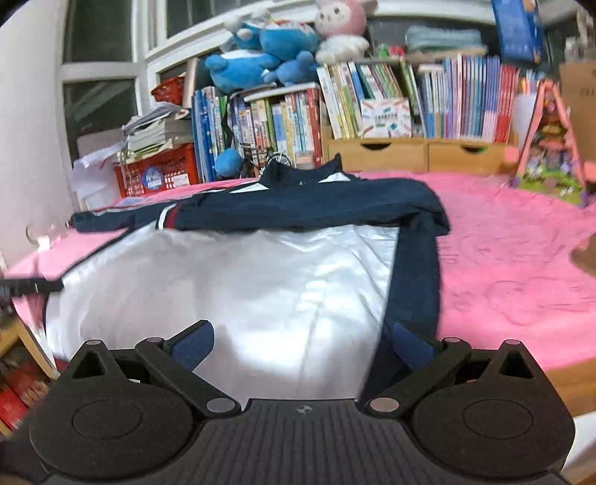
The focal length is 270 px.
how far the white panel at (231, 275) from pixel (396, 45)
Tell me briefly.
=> My estimate is 78 cm.
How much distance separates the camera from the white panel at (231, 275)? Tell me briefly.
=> Around 23 cm.
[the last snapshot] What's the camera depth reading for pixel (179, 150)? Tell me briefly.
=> It's 69 cm away.
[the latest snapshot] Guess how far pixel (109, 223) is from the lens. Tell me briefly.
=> The depth is 50 cm.
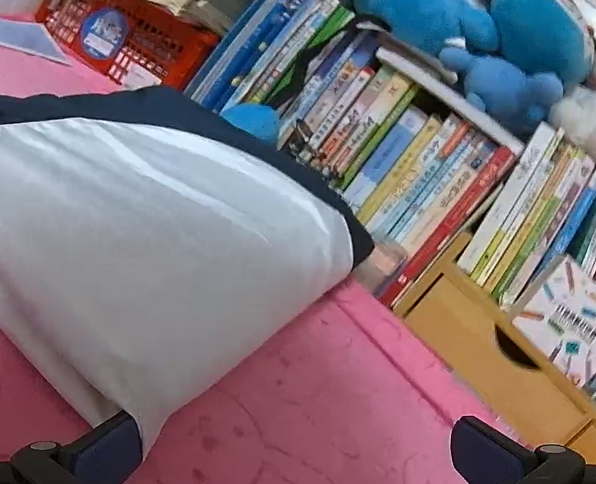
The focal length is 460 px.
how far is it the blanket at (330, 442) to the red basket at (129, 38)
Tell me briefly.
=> 56 cm
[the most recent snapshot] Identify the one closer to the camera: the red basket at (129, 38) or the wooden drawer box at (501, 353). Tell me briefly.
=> The wooden drawer box.
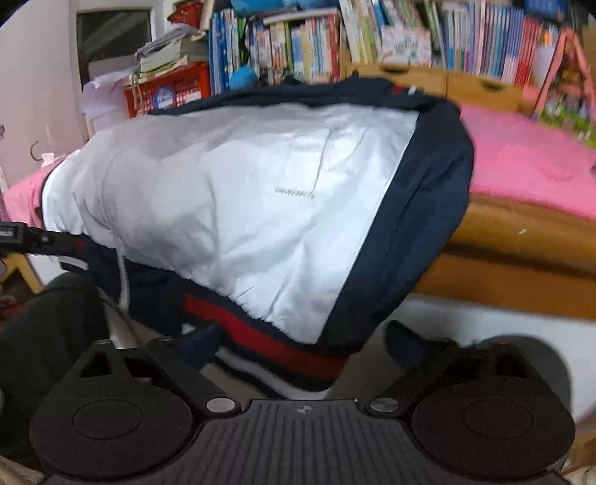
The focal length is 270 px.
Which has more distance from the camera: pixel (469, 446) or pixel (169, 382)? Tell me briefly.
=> Probably pixel (169, 382).
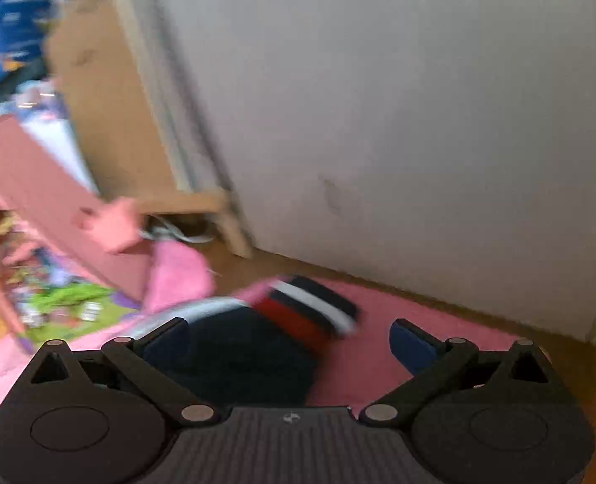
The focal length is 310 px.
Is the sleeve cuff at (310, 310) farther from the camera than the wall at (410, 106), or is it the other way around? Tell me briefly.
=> The sleeve cuff is more distant.
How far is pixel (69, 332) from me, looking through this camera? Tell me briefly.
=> Roughly 23 cm.
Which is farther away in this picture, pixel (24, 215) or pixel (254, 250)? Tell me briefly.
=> Pixel (254, 250), it's more distant.
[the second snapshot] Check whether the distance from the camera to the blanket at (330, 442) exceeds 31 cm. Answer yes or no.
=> no
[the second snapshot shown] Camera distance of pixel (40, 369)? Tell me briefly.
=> 16 cm, roughly.
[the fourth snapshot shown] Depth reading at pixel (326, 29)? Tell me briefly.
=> Maybe 13 cm.
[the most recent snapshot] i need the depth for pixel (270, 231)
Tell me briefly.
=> 26 cm.
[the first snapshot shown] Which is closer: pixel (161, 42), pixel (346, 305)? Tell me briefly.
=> Pixel (346, 305), it seems.
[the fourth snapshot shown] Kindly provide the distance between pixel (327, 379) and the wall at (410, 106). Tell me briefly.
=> It's about 15 cm.
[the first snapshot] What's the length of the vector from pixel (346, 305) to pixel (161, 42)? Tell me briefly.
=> I get 122 cm.
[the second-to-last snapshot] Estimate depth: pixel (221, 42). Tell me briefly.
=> 56 cm.
